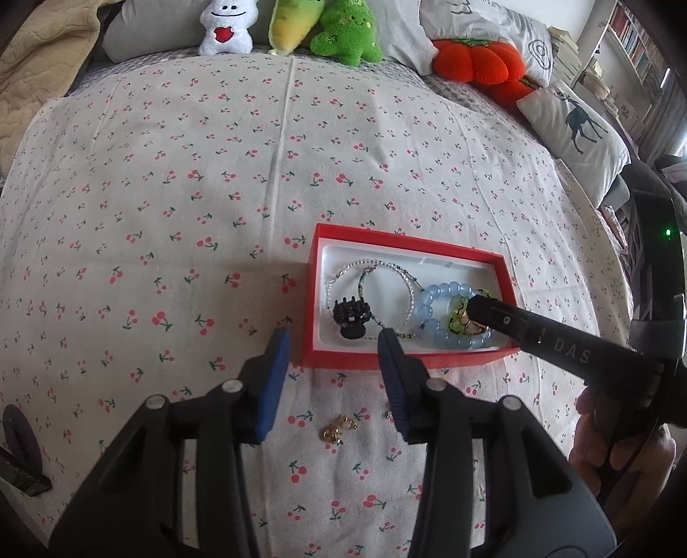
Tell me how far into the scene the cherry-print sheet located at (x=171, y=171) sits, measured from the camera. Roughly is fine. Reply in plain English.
The cherry-print sheet located at (x=171, y=171) appears at a camera distance of 23 cm.
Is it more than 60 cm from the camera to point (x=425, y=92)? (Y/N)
N
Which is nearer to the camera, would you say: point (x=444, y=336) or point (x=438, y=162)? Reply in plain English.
Looking at point (x=444, y=336) and point (x=438, y=162), what sits nearer the lens is point (x=444, y=336).
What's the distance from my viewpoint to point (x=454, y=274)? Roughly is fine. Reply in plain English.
Along the camera's viewing axis, point (x=454, y=274) is 21 cm out.
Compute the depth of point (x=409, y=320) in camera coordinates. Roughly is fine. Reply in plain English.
The camera sees point (x=409, y=320) at a depth of 18 cm.
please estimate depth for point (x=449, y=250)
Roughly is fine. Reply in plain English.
Point (x=449, y=250) has a depth from the camera of 21 cm.
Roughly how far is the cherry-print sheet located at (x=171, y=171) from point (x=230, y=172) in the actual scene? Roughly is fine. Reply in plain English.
Straight-line distance, the cherry-print sheet located at (x=171, y=171) to point (x=230, y=172): 7 cm.
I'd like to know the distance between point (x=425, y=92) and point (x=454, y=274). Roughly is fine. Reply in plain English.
The segment joining point (x=425, y=92) and point (x=454, y=274) has a length of 39 cm.
